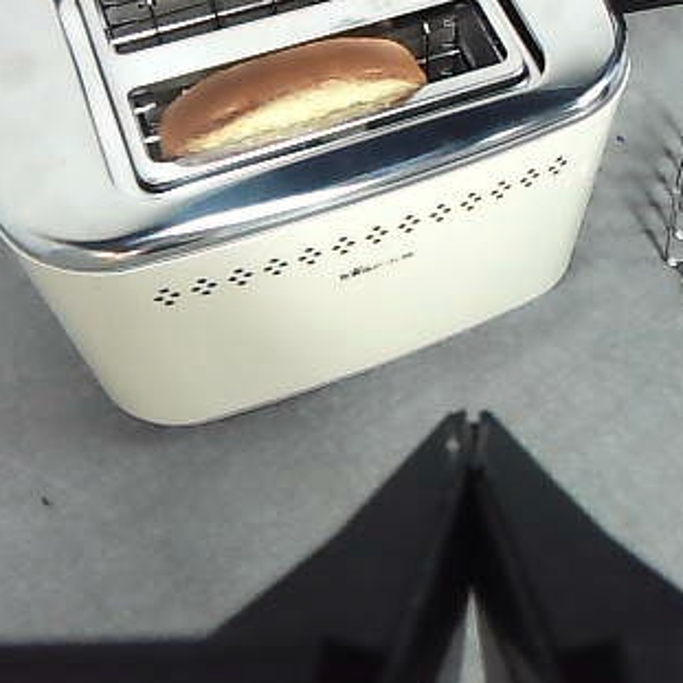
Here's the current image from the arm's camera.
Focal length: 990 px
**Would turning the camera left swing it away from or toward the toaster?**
Toward.

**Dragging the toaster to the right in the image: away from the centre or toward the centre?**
Toward the centre.

